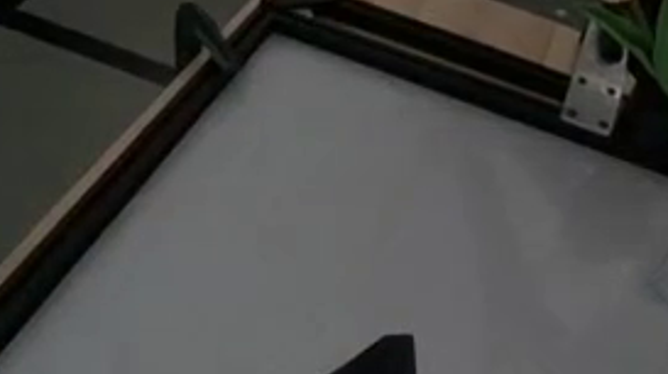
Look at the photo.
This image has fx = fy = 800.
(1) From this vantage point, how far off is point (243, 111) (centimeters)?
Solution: It's roughly 69.9 centimeters from the lens.
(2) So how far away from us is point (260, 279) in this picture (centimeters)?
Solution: 58.0 centimeters or so.
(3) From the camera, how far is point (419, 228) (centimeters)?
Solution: 62.7 centimeters, roughly.
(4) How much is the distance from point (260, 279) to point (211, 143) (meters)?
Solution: 0.142 meters
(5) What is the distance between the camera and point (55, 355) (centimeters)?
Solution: Approximately 52.7 centimeters.
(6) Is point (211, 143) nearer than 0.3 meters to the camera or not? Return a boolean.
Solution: false
